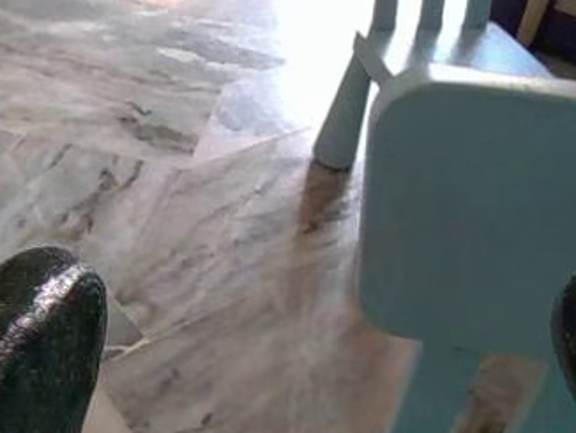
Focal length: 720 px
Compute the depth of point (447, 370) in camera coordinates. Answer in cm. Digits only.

51.2

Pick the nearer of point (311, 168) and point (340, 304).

point (340, 304)

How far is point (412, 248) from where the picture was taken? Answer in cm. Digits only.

44.4

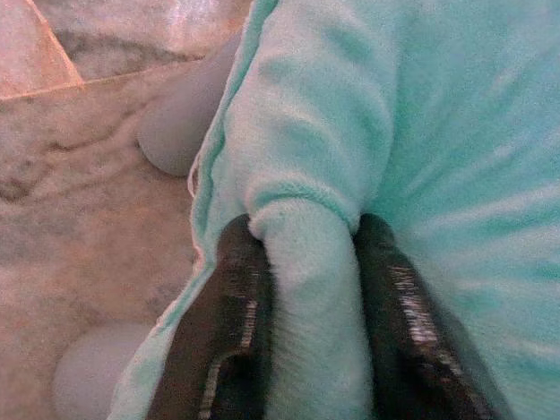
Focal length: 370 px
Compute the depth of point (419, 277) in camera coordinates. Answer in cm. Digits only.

6.8

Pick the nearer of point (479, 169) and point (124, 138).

point (479, 169)

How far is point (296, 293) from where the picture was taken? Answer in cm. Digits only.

6.5

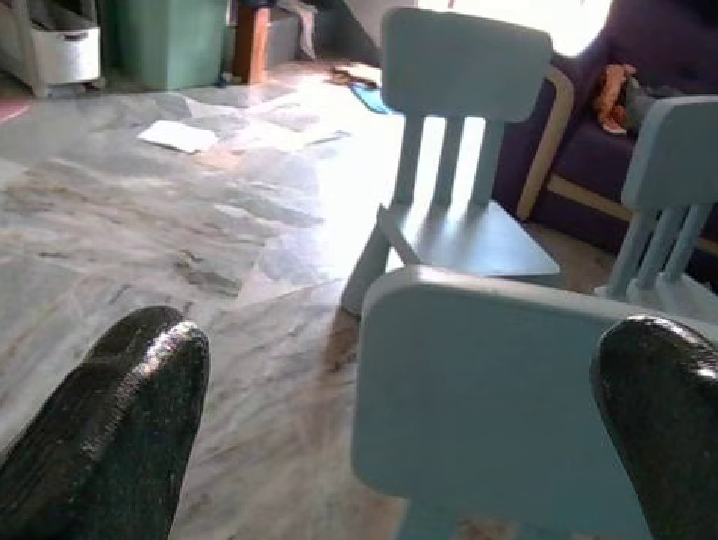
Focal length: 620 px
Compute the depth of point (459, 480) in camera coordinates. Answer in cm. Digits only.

44.6

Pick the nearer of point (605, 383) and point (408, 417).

point (605, 383)

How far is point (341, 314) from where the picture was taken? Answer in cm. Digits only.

138.8

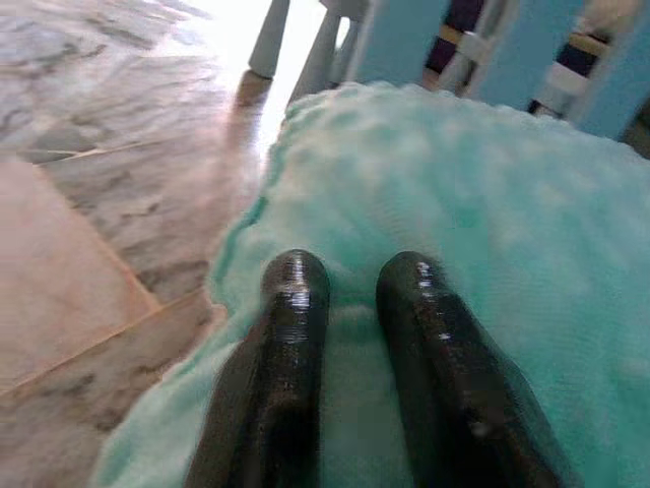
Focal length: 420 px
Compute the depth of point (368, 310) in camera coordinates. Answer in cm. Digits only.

10.1

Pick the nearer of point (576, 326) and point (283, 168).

point (576, 326)

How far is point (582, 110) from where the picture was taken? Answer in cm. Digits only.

32.3

